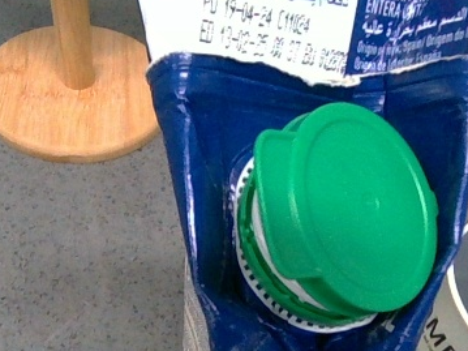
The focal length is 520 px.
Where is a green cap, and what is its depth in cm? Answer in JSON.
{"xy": [342, 223], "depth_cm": 7.5}
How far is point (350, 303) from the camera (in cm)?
7.4
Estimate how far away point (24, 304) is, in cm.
27.1
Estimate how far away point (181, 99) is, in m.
0.083
